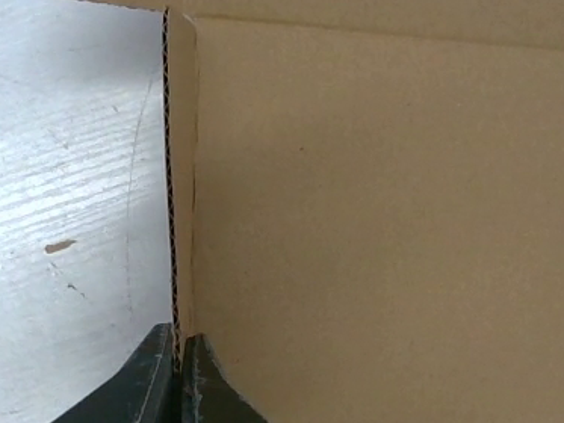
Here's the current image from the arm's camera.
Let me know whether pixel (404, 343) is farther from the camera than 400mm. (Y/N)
N
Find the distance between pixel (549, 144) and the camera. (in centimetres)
roughly 21.7cm
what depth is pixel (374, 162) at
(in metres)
roughly 0.202m
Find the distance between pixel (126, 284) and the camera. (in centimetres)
roughly 23.7cm
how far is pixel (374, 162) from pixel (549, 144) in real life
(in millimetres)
roughly 62mm
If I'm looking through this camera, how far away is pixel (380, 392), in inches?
roughly 8.0in
